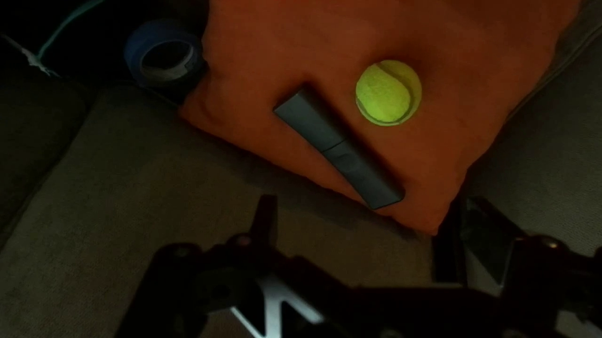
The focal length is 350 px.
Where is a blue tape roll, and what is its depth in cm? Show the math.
Location: (162, 31)
Opposite edges: (129, 68), (195, 35)
Size in pixels = √((195 - 129)² + (68 - 35)²) = 74 px
Real size ≈ 9.9 cm
Distance from the camera = focal length · real size / size in pixels = 350 · 9.9 / 74 = 46.8 cm
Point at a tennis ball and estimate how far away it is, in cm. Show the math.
Location: (387, 87)
Opposite edges: (356, 92), (421, 92)
Size in pixels = 421 - 356 = 65 px
Real size ≈ 6.1 cm
Distance from the camera = focal length · real size / size in pixels = 350 · 6.1 / 65 = 32.8 cm
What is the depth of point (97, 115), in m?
0.499
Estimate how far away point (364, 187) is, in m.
0.424
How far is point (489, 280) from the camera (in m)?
0.478
